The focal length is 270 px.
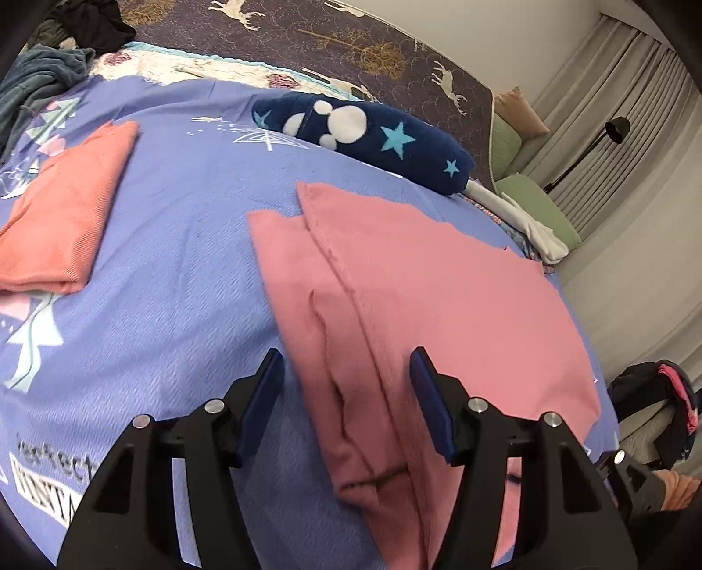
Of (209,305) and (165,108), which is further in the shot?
(165,108)

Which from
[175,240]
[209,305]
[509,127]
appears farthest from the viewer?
[509,127]

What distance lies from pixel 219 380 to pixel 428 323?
0.390ft

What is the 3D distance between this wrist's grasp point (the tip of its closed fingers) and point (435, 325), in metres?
0.062

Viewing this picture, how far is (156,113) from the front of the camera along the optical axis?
305 mm

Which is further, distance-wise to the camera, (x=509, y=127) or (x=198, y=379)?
(x=509, y=127)

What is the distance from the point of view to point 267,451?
9.3 centimetres

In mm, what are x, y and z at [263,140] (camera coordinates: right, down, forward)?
(-95, -162, 262)

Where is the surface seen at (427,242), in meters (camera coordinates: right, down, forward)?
(0.069, -0.037, 0.228)

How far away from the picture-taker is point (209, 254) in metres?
0.147

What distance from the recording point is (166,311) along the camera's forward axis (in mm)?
120

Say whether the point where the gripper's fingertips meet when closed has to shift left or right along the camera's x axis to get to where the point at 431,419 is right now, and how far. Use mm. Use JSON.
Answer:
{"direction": "right", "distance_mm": 30}

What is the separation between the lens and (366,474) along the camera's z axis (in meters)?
0.089

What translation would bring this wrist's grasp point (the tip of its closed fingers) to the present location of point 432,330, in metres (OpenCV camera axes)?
(0.051, -0.007, 0.025)

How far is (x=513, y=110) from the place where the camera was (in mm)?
1074

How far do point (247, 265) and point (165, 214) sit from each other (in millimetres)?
97

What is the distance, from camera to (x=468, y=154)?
381 mm

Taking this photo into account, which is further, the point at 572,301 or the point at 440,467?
the point at 572,301

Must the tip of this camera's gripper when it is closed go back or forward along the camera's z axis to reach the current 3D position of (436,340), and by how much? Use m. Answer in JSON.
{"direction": "forward", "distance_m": 0.021}

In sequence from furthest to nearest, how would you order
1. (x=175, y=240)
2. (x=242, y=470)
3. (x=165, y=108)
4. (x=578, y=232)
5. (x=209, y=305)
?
(x=578, y=232), (x=165, y=108), (x=175, y=240), (x=209, y=305), (x=242, y=470)

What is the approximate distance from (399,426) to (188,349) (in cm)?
10.4

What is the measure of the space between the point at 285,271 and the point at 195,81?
60.5 centimetres

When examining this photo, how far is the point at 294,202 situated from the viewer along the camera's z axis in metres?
0.196

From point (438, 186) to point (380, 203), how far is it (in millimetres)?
225

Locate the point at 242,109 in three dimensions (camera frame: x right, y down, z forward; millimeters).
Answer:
(-204, -338, 412)

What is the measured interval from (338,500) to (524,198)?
5.034 feet

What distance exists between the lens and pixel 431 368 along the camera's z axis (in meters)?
0.101
